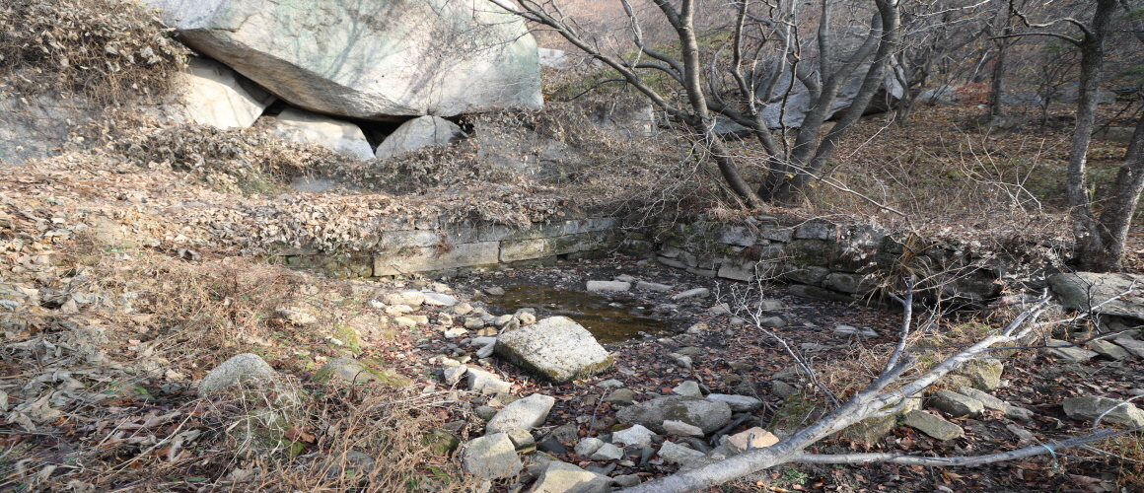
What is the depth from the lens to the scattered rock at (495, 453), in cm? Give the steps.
Edges: (460, 459), (520, 459)
True size across the line of sight ≈ 27.0 cm
Apparent size = 520 − 460 = 60 px
Focal length ≈ 500 px
Depth = focal length × true size ÷ apparent size = 500 × 27.0 ÷ 60 = 225.0 cm
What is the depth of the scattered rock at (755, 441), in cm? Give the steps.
Edges: (729, 448), (778, 438)
True size across the line of sight ≈ 22.8 cm
Apparent size = √((778 − 729)² + (448 − 438)²) = 50 px
Depth = focal length × true size ÷ apparent size = 500 × 22.8 ÷ 50 = 228.0 cm
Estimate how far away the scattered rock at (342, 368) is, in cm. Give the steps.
Edges: (313, 375), (380, 378)
True size across the line of sight ≈ 36.0 cm
Apparent size = √((380 − 313)² + (378 − 375)²) = 67 px
Depth = focal length × true size ÷ apparent size = 500 × 36.0 ÷ 67 = 268.7 cm
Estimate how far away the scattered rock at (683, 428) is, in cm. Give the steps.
Edges: (661, 426), (702, 430)
True size across the line of sight ≈ 22.1 cm
Apparent size = √((702 − 661)² + (430 − 426)²) = 41 px
Depth = focal length × true size ÷ apparent size = 500 × 22.1 ÷ 41 = 269.5 cm
